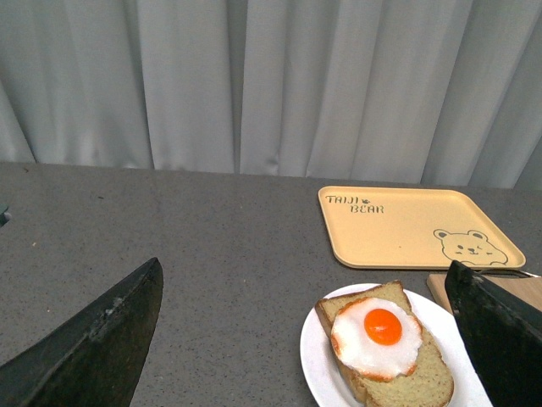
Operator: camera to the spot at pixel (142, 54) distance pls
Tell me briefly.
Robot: From where the picture was taken, the spot at pixel (142, 54) is about 23.6 inches away.
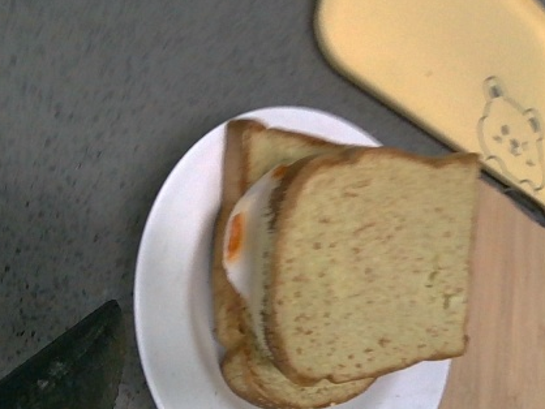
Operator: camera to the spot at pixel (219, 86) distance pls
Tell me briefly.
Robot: From where the picture was taken, the spot at pixel (219, 86) is about 11.6 inches away.
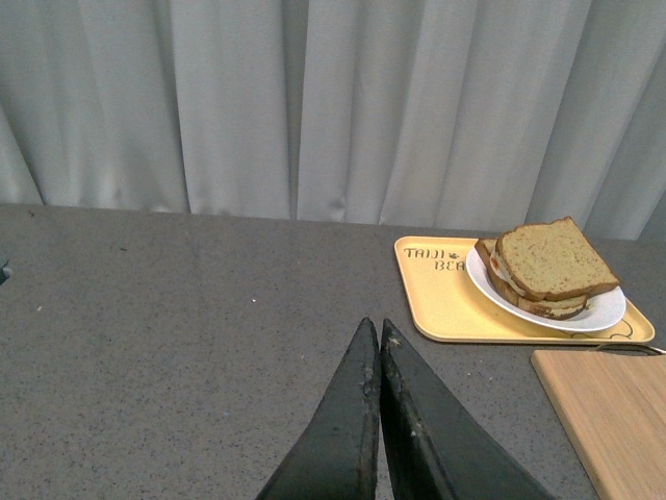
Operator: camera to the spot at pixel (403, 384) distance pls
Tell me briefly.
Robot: From where the picture was taken, the spot at pixel (403, 384) is about 2.9 inches away.
